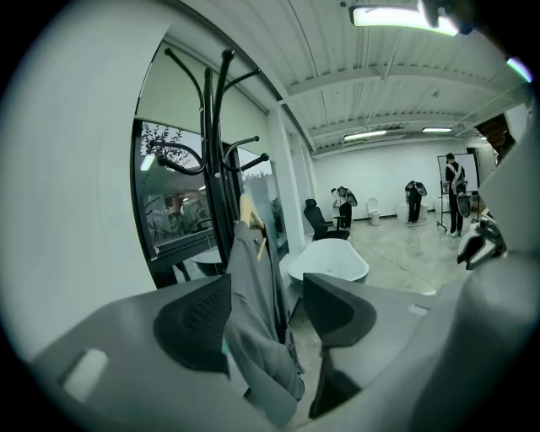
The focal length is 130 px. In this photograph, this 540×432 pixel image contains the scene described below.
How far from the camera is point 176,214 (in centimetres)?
60.6

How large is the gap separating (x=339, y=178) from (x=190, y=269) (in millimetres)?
4568

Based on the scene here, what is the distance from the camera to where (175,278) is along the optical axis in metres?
0.527

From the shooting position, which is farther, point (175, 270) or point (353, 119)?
point (353, 119)

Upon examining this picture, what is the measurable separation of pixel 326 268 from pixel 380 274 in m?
0.805

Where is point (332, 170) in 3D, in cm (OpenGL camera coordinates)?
(214.2, 150.6, -395.2)

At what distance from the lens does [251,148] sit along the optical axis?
3.859 feet

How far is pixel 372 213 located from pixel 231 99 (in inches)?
168.88

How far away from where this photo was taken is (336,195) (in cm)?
376.3

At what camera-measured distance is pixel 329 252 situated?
5.440ft

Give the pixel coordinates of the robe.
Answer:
(257, 321)

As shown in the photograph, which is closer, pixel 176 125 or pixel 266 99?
pixel 176 125

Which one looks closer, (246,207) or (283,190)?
(246,207)

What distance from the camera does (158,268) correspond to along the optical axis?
1.489ft

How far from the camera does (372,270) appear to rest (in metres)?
1.481

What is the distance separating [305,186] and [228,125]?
194.5 cm

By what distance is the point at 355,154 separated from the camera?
3517 mm

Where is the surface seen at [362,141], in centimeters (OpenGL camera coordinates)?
(294.3, 232.4, -320.1)
